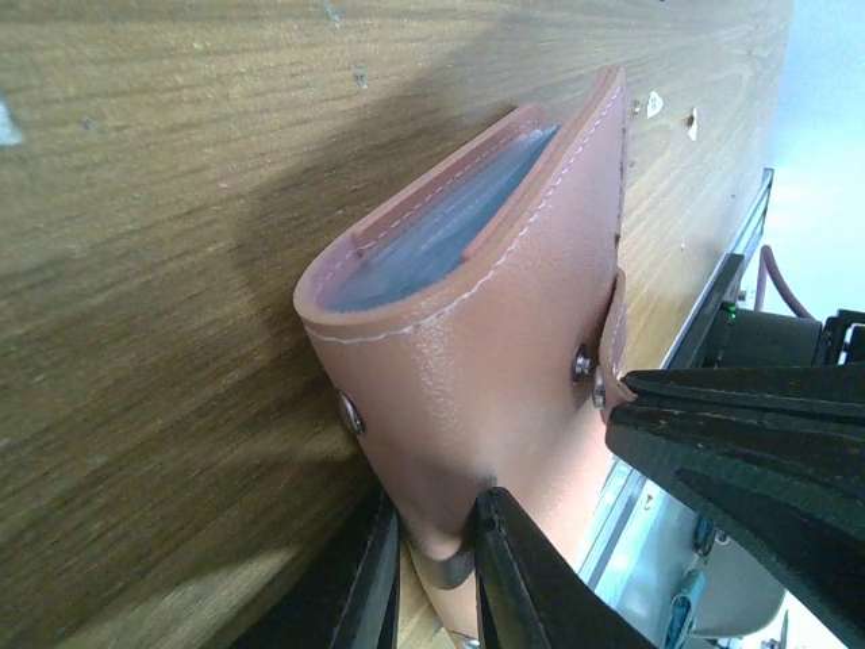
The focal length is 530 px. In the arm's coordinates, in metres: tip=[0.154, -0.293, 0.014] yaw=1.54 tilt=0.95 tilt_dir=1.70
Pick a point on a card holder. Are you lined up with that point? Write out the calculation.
Card holder: pixel (464, 318)
Where the gripper would land if lowered vertically: (434, 520)
Offset right in the picture ≈ -0.011 m (measured parallel to the ground, though from here the point appears right of the landing spot)
Offset up in the picture ≈ 0.043 m
Picture right, in the arm's axes = (cos(yaw), sin(yaw)) = (cos(1.54), sin(1.54)) = (0.031, 1.000)
Picture up, in the arm's axes = (-sin(yaw), cos(yaw)) = (-1.000, 0.031)
Move = offset right × picture right + offset up × picture up = -0.011 × (0.031, 1.000) + 0.043 × (-1.000, 0.031) = (-0.043, -0.010) m
Goal = tip + move = (0.154, -0.293) + (-0.043, -0.010) = (0.111, -0.303) m
Length of the move = √((-0.043)² + (-0.010)²) = 0.044 m
Lined up (within 0.02 m)? 0.044 ≥ 0.02, so no
